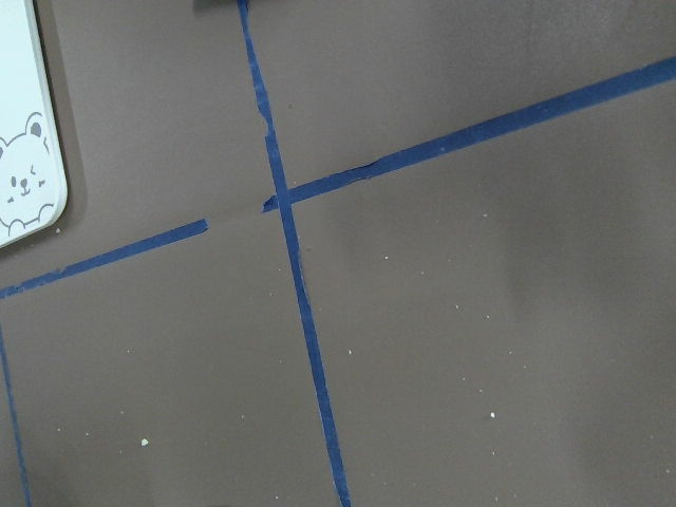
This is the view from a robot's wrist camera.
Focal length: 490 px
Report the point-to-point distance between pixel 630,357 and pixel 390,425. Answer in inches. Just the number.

5.5

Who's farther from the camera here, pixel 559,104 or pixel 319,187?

pixel 319,187

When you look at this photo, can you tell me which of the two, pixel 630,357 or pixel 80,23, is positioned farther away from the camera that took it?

pixel 80,23

